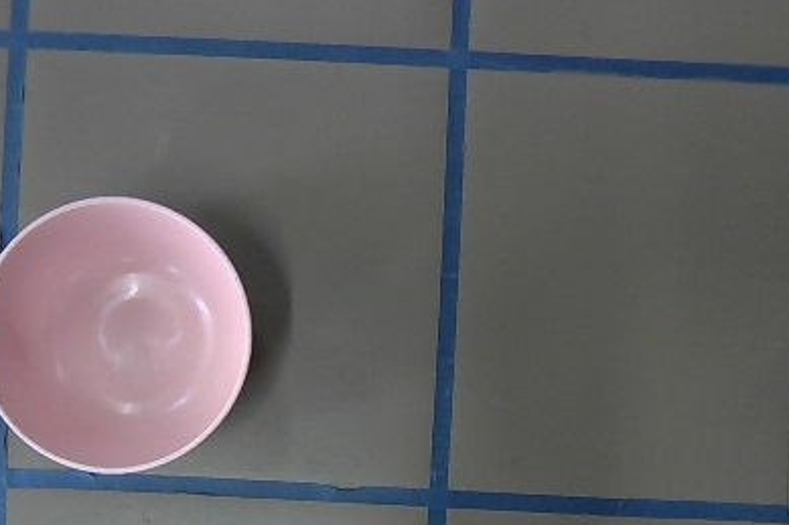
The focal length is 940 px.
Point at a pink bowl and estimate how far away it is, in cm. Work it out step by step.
Position in the image: (114, 327)
Endpoints: (113, 197), (113, 471)
Size in pixels = 471 − 197 = 274 px
Actual size ≈ 13.4 cm
Depth = focal length × actual size ÷ size in pixels = 940 × 13.4 ÷ 274 = 46.0 cm
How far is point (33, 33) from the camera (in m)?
0.511
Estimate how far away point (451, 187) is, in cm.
51.0
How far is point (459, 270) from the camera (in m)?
0.511
